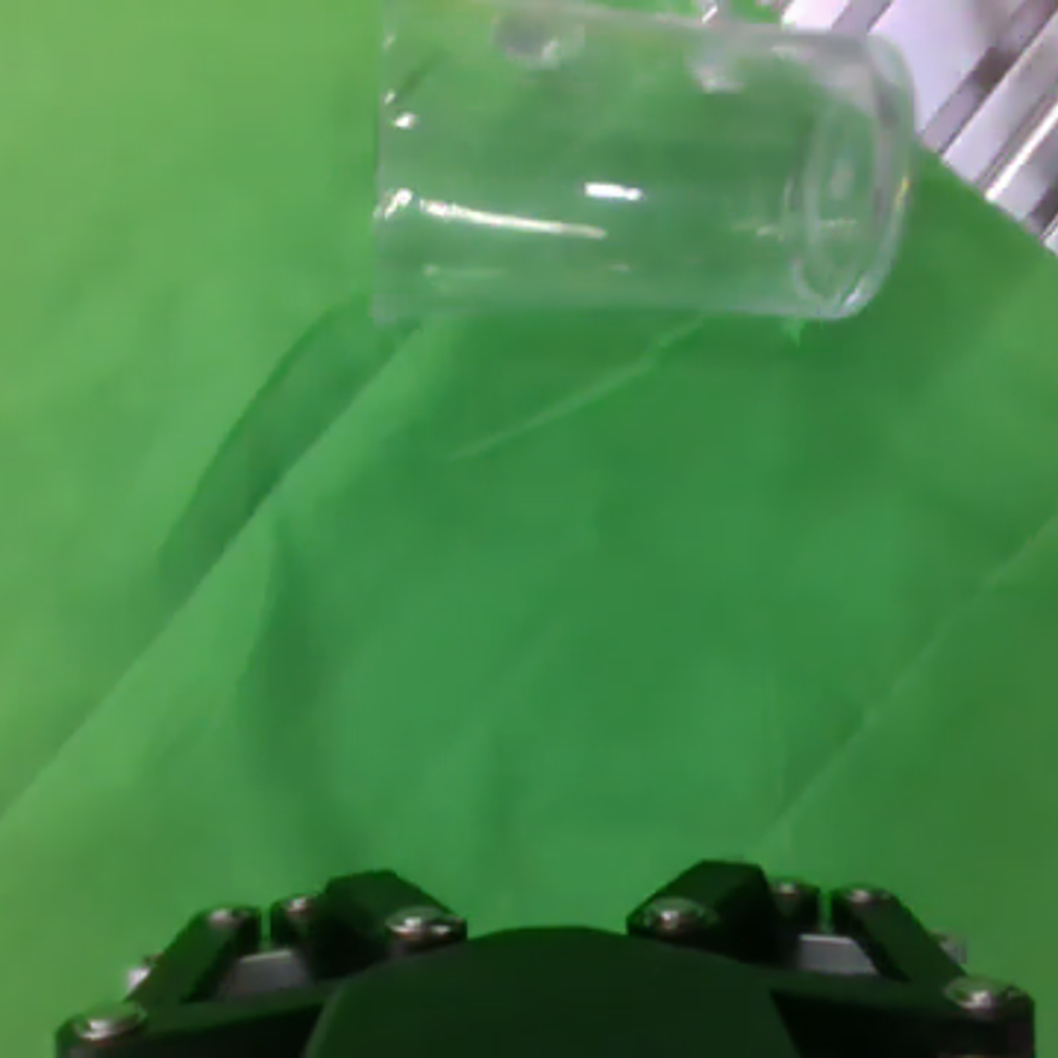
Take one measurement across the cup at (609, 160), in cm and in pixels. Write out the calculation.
Real span ≈ 14.3 cm
Endpoints: (380, 160), (909, 160)
Span in the image = 909 - 380 = 529 px
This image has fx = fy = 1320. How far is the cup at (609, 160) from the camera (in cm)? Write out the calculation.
Distance from the camera = focal length × real span / span in the image = 1320 × 14.3 / 529 = 35.7 cm
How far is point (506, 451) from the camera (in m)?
0.370
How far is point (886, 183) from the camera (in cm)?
36.3
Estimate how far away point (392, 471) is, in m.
0.368
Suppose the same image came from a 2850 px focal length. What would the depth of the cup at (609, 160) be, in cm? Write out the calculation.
Distance from the camera = focal length × real span / span in the image = 2850 × 14.3 / 529 = 77.0 cm
